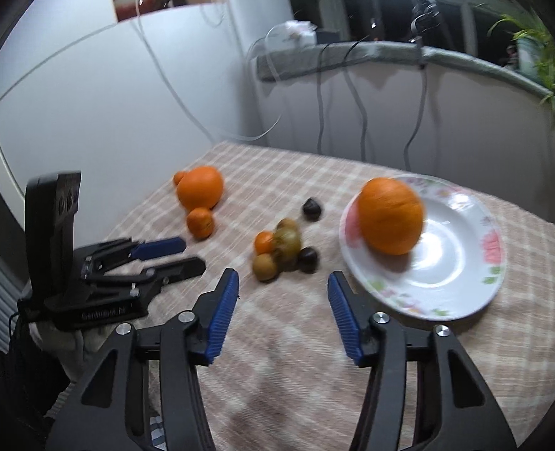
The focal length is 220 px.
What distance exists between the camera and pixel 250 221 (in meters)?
0.287

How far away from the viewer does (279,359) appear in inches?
6.12

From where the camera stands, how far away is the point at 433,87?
0.283 meters

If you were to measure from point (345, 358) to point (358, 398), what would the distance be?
0.036 m

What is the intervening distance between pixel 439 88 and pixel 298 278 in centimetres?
43.9

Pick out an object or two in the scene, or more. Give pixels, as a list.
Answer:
- glossy glazed plate (468,280)

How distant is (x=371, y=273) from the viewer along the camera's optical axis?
16.8 centimetres

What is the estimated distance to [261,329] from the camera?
0.178 meters

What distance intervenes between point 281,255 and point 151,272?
118 mm

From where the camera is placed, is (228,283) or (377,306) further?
(377,306)

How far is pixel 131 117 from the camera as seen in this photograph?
13.07 inches

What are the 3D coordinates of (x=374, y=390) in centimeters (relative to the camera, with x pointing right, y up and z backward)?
(2.7, -4.7, -4.4)

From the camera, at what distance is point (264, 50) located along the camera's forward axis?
493mm

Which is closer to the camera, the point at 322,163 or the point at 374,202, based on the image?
the point at 374,202

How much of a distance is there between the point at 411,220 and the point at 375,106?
371mm

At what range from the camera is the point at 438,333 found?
0.060 m

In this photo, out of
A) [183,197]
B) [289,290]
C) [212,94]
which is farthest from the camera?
[212,94]

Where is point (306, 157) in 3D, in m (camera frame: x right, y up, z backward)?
(0.051, 0.121, -0.372)
